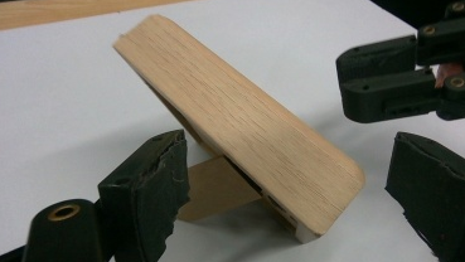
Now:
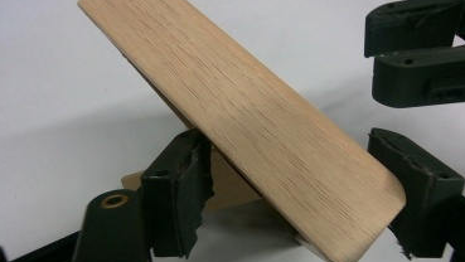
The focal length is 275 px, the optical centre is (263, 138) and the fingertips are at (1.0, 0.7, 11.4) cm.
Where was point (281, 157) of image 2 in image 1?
[270, 154]
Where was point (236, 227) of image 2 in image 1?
[242, 228]
